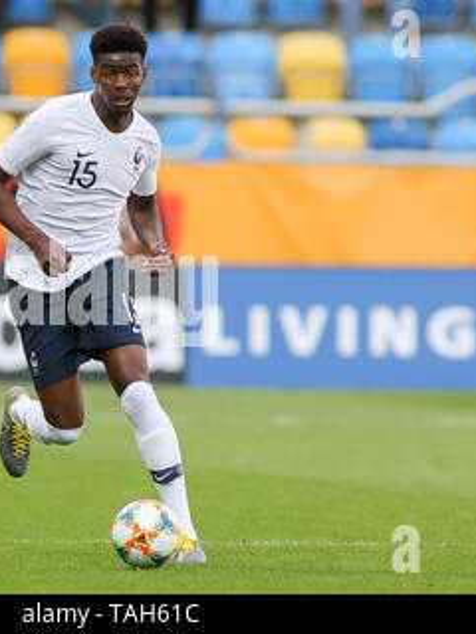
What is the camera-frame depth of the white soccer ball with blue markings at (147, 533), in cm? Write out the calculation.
Edge pixels: (111, 533), (183, 533)
True size parallel to the image plane: about 28.8 cm
Size in pixels = 183 - 111 = 72 px
Focal length: about 1960 px
Distance from the camera = focal length * true size / size in pixels = 1960 * 28.8 / 72 = 784.0 cm
